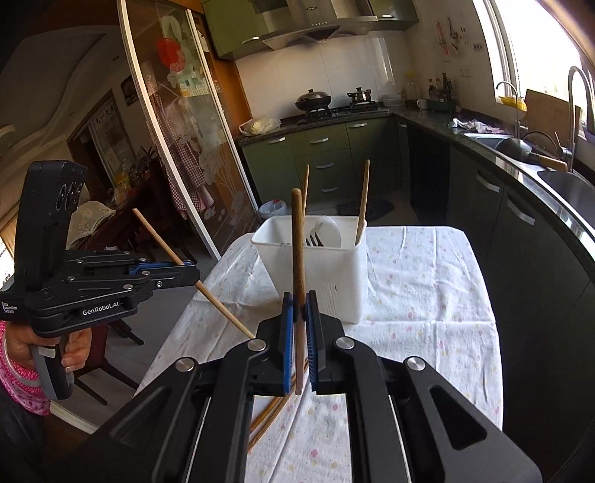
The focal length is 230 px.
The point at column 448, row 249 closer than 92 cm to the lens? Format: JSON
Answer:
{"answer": true}
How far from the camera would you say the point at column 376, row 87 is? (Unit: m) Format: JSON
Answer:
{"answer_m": 1.734}
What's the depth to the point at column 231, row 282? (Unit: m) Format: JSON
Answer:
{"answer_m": 0.490}
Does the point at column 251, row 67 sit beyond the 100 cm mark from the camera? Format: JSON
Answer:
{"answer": true}
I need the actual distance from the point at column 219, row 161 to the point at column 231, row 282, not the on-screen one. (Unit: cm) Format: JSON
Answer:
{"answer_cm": 127.5}
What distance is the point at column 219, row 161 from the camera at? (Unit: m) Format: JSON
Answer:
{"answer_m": 1.491}
